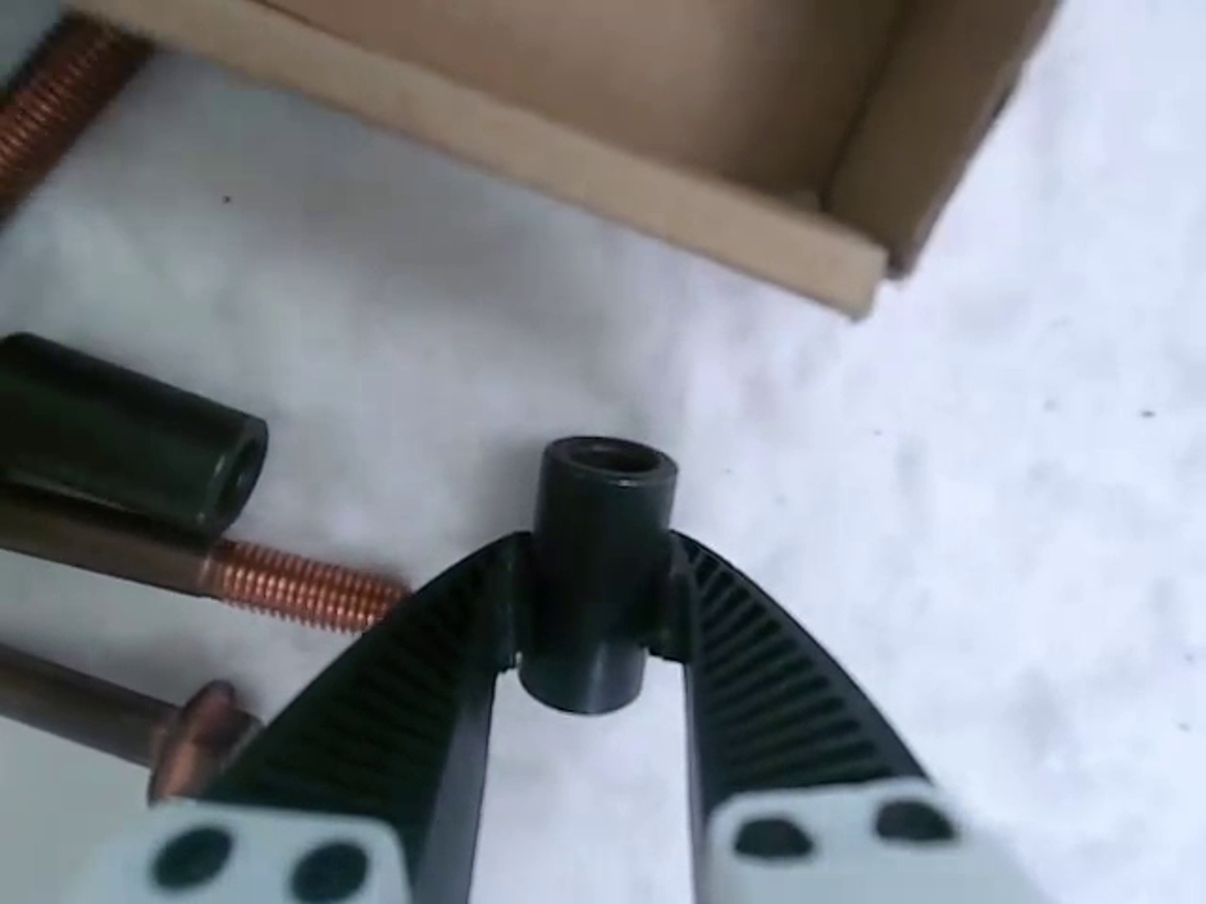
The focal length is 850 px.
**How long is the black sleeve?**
3.9 centimetres

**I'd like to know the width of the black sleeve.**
1.9 centimetres

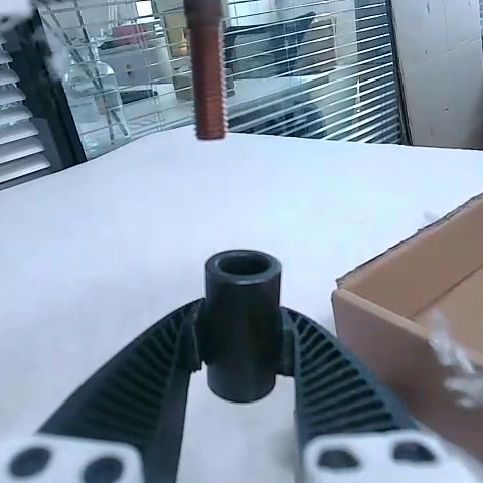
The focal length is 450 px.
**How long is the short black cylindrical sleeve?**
4.0 centimetres

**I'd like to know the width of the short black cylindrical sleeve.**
2.2 centimetres

